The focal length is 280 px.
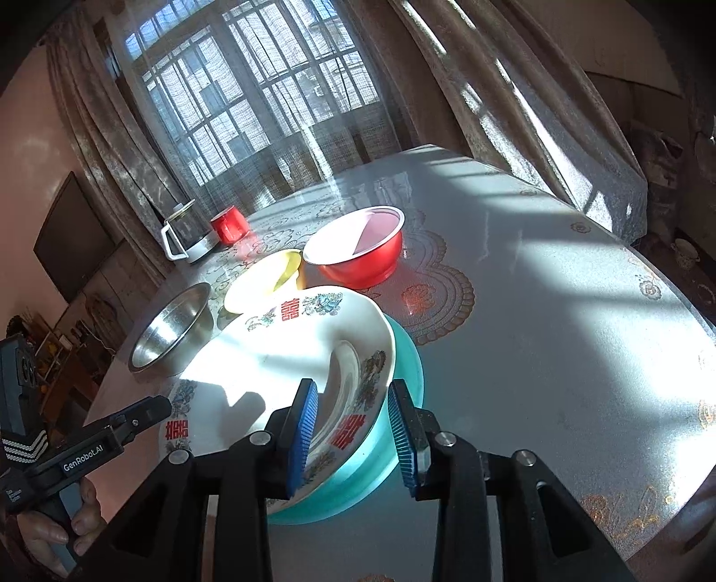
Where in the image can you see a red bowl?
(358,251)

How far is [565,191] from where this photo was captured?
2.128 feet

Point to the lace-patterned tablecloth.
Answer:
[560,323]

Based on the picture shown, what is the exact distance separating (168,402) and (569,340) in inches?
12.35

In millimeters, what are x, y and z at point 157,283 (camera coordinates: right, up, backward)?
(-1090, 167, -1257)

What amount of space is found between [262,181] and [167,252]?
609mm

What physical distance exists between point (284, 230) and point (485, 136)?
68.4cm

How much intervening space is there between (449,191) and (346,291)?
12.55 inches

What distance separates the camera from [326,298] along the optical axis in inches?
8.91

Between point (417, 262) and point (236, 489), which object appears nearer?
point (236, 489)

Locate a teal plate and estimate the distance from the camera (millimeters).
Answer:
[410, 362], 185 millimeters

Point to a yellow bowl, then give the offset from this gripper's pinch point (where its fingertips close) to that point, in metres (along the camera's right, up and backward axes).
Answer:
(264,287), offset (-0.122, 0.072, -0.239)

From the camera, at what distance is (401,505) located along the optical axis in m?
0.128

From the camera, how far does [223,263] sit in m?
0.587

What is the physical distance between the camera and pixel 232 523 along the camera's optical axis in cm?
4.4

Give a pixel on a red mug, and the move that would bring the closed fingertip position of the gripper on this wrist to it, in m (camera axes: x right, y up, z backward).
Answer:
(229,226), offset (-0.316, 0.259, -0.506)

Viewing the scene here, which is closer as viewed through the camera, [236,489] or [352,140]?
[236,489]

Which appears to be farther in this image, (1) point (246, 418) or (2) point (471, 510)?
(1) point (246, 418)

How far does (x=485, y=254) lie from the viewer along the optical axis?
260 mm

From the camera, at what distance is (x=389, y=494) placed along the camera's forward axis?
0.136m

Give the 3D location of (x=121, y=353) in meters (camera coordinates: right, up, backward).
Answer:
(-0.578, -0.102, -0.504)

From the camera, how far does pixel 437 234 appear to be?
0.321 meters

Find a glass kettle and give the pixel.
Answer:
(186,237)
